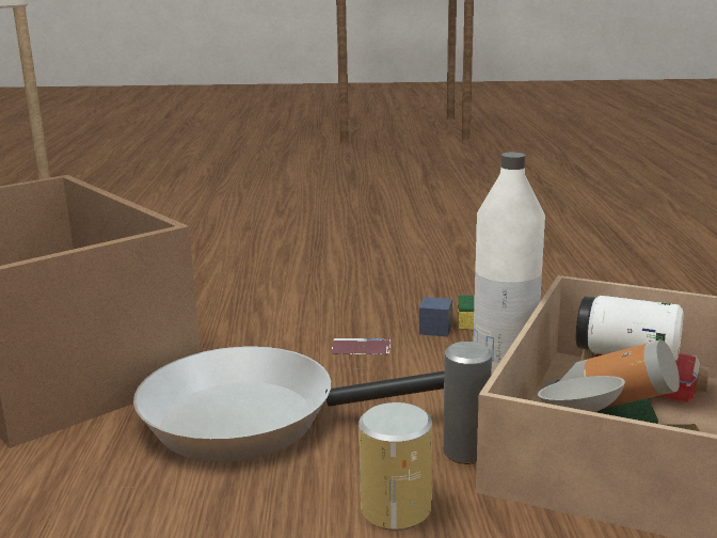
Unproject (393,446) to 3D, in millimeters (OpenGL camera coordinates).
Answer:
(34, -173, -834)

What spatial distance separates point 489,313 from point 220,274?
0.633 metres

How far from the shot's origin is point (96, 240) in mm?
1339

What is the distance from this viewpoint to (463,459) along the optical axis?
97.5 centimetres

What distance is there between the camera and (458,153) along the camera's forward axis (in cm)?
251.9

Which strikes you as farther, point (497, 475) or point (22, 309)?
point (22, 309)

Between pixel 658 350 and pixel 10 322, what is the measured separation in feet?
2.408

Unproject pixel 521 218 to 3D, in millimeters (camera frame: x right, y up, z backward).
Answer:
(204, 64, -1066)

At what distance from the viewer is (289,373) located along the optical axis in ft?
3.808

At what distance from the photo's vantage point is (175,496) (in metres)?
0.939

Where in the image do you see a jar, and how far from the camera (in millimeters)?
[626,323], 1035 millimeters

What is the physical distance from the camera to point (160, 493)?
0.946m

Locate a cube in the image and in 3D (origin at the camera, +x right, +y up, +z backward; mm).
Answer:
(435, 316), at (118, -72, -1302)

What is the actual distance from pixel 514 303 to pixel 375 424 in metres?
0.327

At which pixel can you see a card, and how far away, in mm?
(361, 346), 1283 mm

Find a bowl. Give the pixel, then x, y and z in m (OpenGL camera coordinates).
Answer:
(584,390), at (0.257, -0.138, -0.964)

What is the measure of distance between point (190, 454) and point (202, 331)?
371mm

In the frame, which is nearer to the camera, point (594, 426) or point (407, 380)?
point (594, 426)

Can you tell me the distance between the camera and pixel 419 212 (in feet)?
6.368

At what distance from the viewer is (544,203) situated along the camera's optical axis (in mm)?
1999

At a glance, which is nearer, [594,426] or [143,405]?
[594,426]
